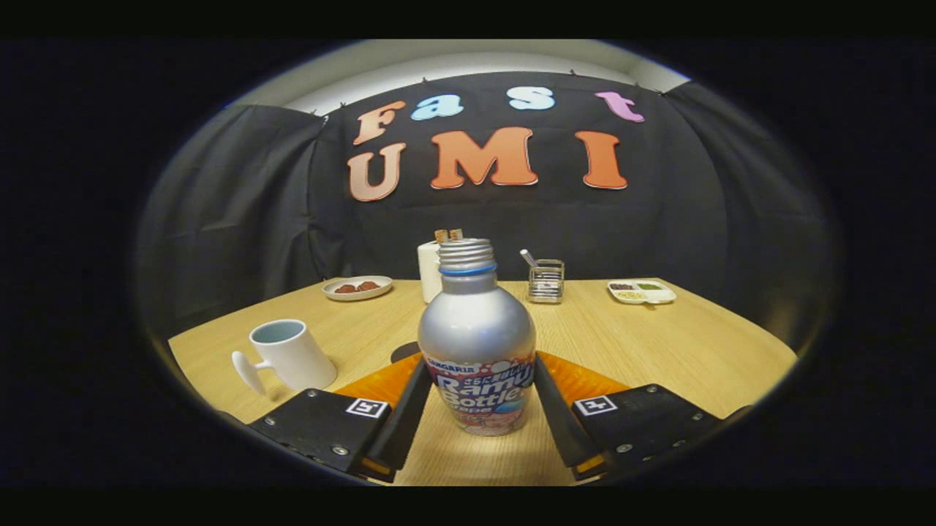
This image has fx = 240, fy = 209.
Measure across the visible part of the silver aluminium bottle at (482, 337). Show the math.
Actual span: about 5.9 cm
Edge pixels: (418, 337), (535, 337)
Span in pixels = 535 - 418 = 117 px
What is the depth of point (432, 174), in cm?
72.2
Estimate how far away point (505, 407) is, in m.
0.119
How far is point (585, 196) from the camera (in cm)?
66.1
